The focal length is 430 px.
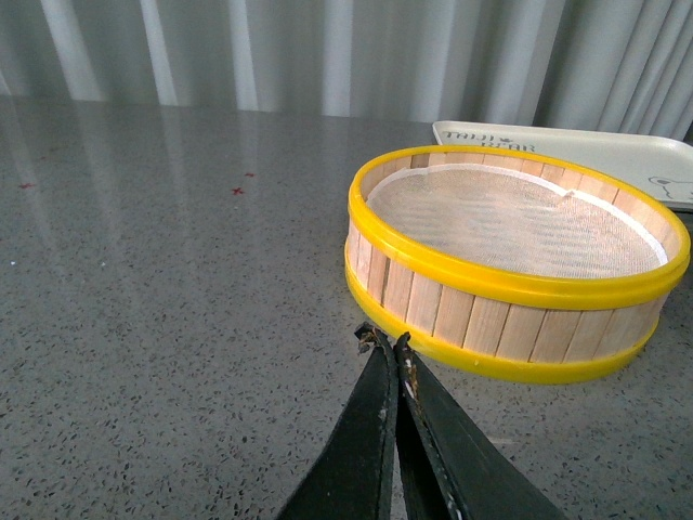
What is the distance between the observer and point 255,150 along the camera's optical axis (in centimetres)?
56.7

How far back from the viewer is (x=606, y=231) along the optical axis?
33.6 centimetres

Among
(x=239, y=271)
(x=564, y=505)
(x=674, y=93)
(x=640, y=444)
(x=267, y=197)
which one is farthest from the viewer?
(x=674, y=93)

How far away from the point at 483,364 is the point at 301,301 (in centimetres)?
12.4

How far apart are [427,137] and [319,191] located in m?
0.292

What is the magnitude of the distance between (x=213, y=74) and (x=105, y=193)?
0.379 metres

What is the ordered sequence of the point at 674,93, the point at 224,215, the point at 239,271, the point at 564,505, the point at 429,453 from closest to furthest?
1. the point at 429,453
2. the point at 564,505
3. the point at 239,271
4. the point at 224,215
5. the point at 674,93

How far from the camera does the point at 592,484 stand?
19.0cm

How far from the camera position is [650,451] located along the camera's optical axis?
0.679 ft

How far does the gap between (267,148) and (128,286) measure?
12.92 inches

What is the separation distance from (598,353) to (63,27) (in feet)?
2.751

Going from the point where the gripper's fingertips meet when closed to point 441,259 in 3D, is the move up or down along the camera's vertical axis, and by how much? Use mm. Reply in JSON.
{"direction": "up", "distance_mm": 25}

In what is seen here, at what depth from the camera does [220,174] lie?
0.483 meters

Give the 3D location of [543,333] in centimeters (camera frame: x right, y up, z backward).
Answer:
(10.2, -3.4, -22.3)

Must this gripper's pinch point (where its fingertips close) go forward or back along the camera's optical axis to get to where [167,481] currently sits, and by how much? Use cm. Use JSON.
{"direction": "forward", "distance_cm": 8.1}

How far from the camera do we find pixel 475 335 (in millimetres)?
233

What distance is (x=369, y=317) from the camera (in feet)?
0.927

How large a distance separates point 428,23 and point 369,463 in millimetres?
726

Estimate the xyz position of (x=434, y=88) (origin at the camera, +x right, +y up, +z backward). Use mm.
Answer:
(144, 290, -699)

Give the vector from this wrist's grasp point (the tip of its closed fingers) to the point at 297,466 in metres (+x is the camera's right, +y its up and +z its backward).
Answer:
(-0.031, -0.067, -0.089)

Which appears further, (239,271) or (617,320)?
(239,271)

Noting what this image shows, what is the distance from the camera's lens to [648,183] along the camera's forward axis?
54.4 centimetres

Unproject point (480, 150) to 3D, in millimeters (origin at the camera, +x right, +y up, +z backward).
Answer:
(120, 105, -387)

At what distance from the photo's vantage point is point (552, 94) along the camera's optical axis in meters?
0.719

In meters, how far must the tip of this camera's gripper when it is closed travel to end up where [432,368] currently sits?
0.155

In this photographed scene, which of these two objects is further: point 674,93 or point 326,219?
point 674,93

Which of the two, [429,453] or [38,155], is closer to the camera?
[429,453]
